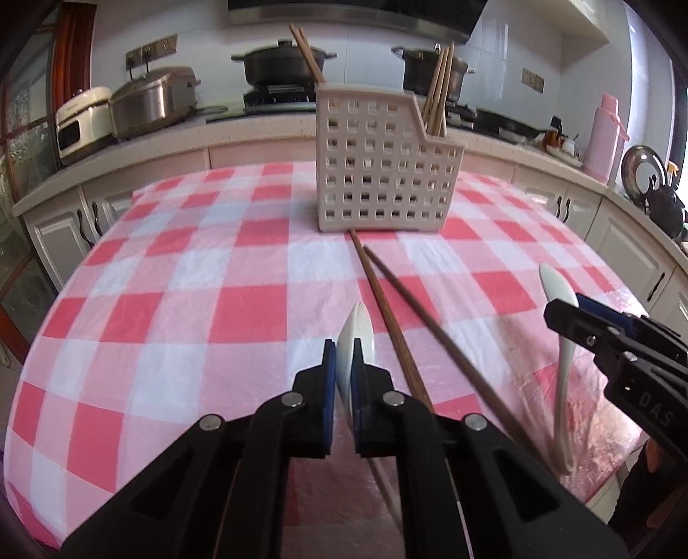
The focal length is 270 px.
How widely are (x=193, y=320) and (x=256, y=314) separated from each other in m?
0.051

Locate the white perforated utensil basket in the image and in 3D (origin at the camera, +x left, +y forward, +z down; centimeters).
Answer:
[387, 163], at (-4.1, 22.9, -11.2)

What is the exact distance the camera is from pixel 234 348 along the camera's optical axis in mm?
161

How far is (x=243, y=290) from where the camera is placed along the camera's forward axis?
20.2 cm

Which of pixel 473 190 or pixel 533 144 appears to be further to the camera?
pixel 533 144

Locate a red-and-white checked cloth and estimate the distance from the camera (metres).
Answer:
(193,280), 0.208 metres

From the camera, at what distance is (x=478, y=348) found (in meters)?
0.168

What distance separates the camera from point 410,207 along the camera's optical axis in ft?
0.850

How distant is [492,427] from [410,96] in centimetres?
23.5

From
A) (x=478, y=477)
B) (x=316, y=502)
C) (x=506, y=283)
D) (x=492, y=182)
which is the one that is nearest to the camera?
(x=478, y=477)

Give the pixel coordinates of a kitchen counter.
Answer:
[128,145]

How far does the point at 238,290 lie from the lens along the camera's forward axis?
0.201 meters

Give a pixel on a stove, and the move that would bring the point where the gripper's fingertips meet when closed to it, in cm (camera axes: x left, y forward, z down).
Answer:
(269, 99), offset (18.7, 41.4, -50.8)

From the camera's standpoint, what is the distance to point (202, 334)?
0.166 meters

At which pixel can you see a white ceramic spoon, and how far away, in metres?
[348, 344], 0.120 metres

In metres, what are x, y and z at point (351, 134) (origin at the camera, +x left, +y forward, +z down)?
(-0.007, 0.204, -0.128)

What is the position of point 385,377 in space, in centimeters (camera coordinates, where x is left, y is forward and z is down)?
(-1.6, 9.3, 3.5)

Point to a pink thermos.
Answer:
(604,133)

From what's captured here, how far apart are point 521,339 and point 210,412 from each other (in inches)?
8.86

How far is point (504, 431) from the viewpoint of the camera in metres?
0.120

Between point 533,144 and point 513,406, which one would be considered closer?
point 513,406

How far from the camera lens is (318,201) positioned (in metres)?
0.244

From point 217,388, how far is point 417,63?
0.868 meters
